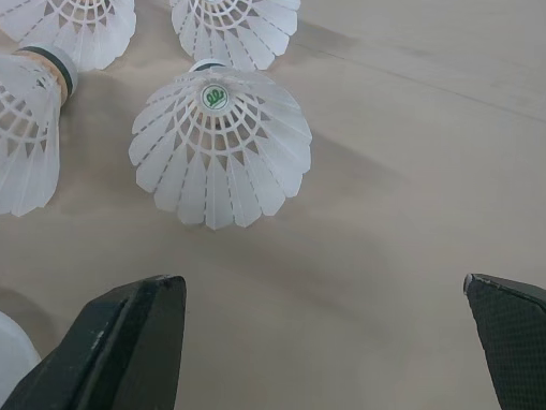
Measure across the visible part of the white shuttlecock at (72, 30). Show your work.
True size ≈ 6.4 cm
Opposite edges: (3, 30), (134, 30)
Size in pixels = 134 - 3 = 131 px
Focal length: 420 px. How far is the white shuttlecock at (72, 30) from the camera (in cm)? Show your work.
Distance from the camera = focal length × true size / size in pixels = 420 × 6.4 / 131 = 20.5 cm
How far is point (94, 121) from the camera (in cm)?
20.9
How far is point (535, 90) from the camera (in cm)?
24.4
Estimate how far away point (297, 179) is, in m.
0.19
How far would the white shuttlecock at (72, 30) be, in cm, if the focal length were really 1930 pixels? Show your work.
Distance from the camera = focal length × true size / size in pixels = 1930 × 6.4 / 131 = 94.3 cm
